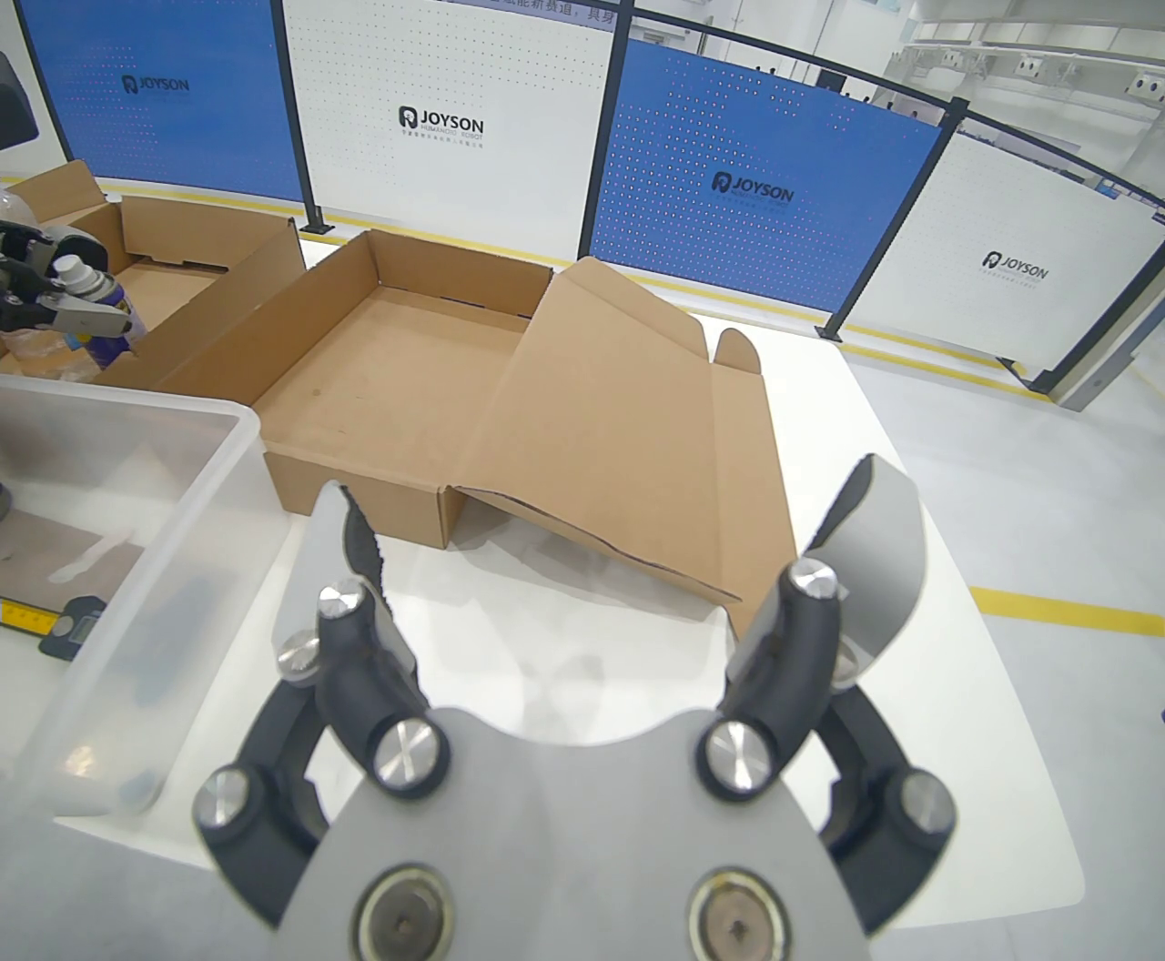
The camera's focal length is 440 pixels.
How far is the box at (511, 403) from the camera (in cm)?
37.3
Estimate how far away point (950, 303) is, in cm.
227.9
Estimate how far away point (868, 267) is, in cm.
222.2
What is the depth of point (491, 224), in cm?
232.3
